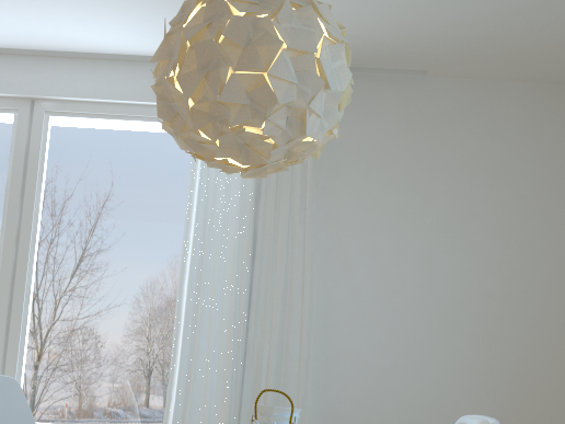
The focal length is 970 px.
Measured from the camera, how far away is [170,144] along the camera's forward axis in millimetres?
5492

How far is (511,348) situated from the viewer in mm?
5233

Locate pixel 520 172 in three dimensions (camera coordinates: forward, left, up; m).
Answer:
(5.40, -1.28, 0.21)

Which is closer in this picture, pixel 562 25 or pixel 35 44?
pixel 562 25

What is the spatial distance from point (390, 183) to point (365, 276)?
20.9 inches

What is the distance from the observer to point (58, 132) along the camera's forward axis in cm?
550

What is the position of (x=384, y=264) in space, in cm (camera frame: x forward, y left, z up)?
(530, -55, -28)

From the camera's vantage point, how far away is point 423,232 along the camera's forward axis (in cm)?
533

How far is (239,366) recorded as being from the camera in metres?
5.07

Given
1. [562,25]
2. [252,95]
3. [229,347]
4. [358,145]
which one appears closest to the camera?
[252,95]

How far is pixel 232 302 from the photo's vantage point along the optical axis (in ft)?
16.8

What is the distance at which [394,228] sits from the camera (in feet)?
17.5

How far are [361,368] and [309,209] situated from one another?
35.1 inches

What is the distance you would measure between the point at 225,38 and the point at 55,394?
10.0 ft

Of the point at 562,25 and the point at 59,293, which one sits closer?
the point at 562,25

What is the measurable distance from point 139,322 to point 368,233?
135 cm

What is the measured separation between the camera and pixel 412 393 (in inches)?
204

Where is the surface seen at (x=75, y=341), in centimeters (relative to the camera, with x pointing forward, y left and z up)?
(529, 115, -72)

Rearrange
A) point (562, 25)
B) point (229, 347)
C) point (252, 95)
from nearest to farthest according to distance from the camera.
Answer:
point (252, 95), point (562, 25), point (229, 347)

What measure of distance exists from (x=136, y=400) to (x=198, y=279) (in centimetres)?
75

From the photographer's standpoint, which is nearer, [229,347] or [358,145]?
[229,347]

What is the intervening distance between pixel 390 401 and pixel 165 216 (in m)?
1.58

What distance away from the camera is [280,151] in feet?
9.62
